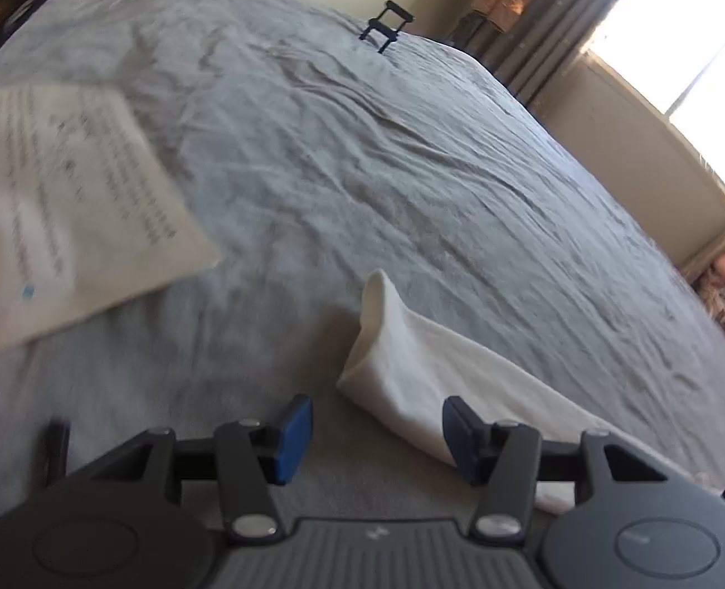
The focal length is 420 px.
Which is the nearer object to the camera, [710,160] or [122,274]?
[122,274]

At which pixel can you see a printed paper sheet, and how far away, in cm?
(47,204), 14.3 cm

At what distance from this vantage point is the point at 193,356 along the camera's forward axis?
0.154 metres

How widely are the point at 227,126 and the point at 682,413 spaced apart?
595mm

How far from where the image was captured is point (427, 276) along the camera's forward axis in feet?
0.919

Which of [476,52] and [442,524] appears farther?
[476,52]

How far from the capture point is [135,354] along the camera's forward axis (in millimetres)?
140

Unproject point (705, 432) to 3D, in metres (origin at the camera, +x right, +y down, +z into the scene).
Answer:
(0.495, 0.196, 0.426)

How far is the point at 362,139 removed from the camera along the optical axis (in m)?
0.376

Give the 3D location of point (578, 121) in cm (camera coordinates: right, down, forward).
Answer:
(124.5, -102.0, 204.2)

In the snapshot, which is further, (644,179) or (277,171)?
(644,179)

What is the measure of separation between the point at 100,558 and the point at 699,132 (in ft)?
9.219

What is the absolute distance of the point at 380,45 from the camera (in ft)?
2.675

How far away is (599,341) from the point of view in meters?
0.377

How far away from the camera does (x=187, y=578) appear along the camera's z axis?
0.045 metres

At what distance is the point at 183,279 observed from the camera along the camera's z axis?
17.3 centimetres

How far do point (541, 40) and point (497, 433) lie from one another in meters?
2.508

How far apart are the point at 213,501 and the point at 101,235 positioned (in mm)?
115
